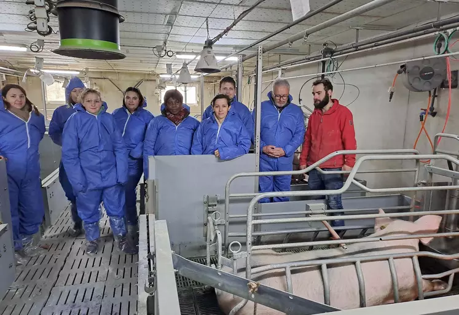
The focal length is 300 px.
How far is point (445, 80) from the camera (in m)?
3.463
